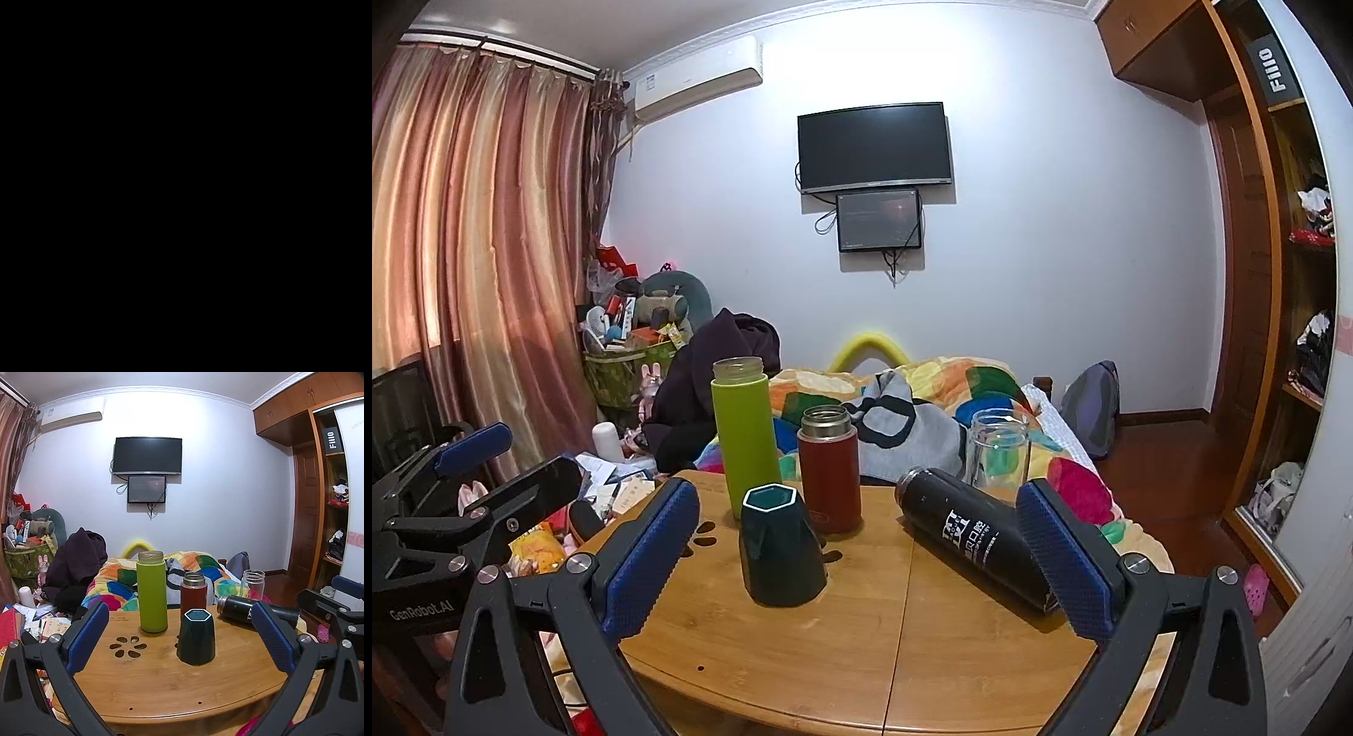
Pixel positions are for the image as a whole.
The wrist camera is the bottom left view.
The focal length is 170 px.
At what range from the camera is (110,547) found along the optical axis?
1.811m

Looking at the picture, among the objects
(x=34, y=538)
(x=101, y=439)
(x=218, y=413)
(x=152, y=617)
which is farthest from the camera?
(x=218, y=413)

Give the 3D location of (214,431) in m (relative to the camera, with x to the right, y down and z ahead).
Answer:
(0.398, -1.507, 1.705)

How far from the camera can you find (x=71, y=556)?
2.864 feet

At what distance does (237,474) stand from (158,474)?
0.977 meters

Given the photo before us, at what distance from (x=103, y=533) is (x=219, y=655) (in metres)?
1.800

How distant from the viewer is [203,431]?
168.5cm

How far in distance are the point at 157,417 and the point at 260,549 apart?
7.083 feet

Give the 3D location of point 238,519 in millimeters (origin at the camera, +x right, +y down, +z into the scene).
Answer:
(706, -425, 2048)

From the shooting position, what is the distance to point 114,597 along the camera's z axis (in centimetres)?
71.1

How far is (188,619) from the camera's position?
10.64 inches

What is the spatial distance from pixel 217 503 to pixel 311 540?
141.5 cm

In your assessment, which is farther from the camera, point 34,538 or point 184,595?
point 34,538

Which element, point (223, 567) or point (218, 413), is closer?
point (223, 567)

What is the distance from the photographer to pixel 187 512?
1899 mm

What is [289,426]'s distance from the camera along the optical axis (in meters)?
1.324

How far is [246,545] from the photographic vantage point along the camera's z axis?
216.0 centimetres
